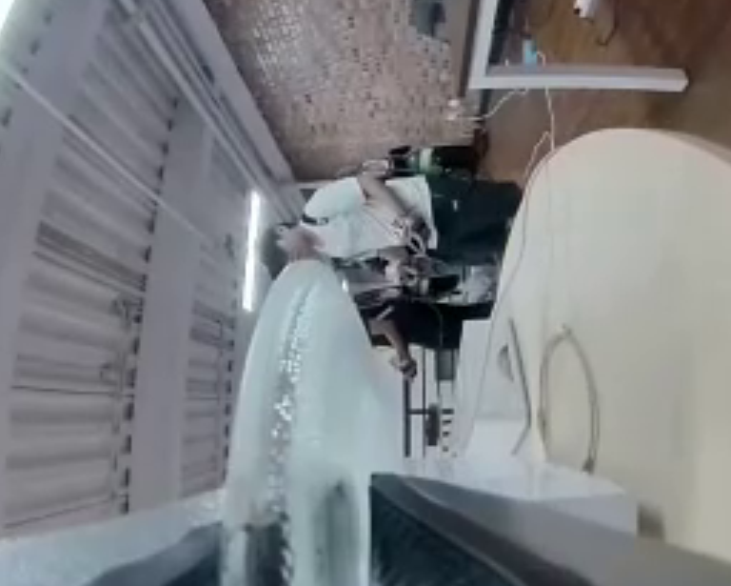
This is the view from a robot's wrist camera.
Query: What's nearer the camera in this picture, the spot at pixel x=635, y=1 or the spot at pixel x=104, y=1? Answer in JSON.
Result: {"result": "spot at pixel x=635, y=1"}
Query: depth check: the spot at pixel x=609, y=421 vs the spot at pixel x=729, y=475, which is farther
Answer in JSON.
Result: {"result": "spot at pixel x=609, y=421"}
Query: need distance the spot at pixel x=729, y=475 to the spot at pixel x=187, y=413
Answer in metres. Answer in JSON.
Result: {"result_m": 3.86}
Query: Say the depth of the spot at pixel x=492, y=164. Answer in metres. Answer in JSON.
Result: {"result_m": 3.76}
